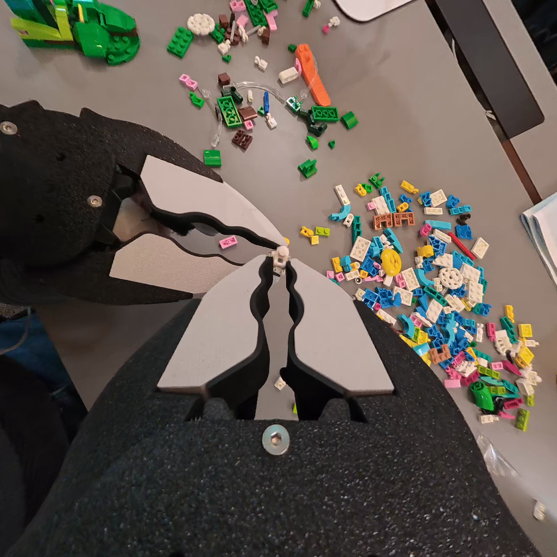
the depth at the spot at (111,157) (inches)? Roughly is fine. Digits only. 4
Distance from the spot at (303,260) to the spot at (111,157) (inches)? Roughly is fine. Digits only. 7
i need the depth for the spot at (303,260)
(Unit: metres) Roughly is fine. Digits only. 0.25
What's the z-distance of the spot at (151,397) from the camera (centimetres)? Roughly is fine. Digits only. 6
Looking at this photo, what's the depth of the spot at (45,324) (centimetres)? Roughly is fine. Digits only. 19
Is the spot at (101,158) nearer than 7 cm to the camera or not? No
